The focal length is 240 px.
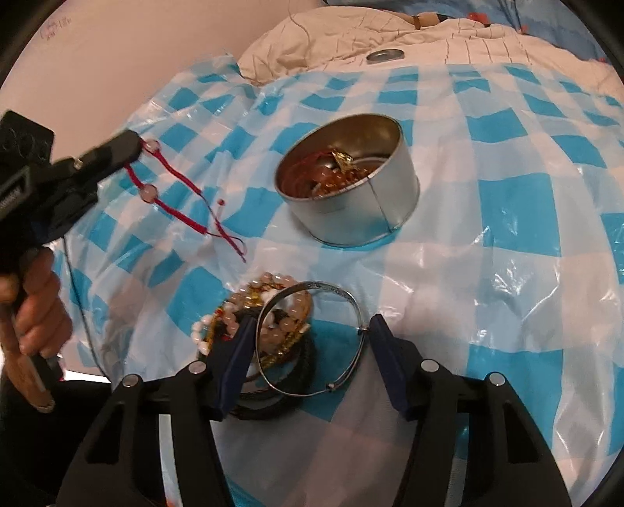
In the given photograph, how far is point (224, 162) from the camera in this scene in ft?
0.922

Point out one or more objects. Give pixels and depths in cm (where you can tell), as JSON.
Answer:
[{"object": "small round lid", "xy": [384, 55]}, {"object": "red cord bracelet", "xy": [171, 175]}, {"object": "blue-white checked plastic sheet", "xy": [507, 203], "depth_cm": 10.5}, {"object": "cream bedding", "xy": [351, 35]}, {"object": "thin silver bangle", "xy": [312, 339]}]

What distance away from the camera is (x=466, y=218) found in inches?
4.70

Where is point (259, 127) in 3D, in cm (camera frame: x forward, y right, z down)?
(31.6, -8.1, -20.2)

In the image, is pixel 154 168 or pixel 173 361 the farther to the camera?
pixel 154 168

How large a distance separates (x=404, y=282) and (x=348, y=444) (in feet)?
0.292

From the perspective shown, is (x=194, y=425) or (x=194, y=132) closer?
(x=194, y=425)

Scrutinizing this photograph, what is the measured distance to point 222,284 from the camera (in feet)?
0.609

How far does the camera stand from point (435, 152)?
6.63 inches

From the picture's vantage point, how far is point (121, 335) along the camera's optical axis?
0.697 ft

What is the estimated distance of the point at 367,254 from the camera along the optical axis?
0.150 m

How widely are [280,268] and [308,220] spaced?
4.3 cm

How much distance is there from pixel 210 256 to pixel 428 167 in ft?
0.676

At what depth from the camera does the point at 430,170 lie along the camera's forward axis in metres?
0.162

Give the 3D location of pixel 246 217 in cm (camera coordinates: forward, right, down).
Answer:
(22.2, -6.4, -4.2)

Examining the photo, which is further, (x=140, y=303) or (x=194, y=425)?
(x=140, y=303)

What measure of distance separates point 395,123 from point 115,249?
394 mm

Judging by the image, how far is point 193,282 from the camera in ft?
0.610
